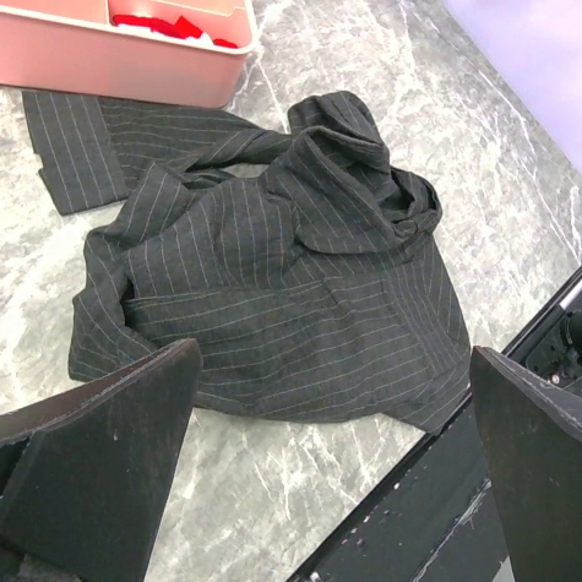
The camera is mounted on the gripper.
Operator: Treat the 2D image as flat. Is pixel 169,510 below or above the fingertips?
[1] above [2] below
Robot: 2
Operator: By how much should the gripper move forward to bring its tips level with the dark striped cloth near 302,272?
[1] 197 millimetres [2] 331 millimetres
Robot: 1
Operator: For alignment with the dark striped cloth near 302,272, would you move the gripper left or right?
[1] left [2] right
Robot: 1
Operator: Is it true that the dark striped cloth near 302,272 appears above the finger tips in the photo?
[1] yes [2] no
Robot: 1
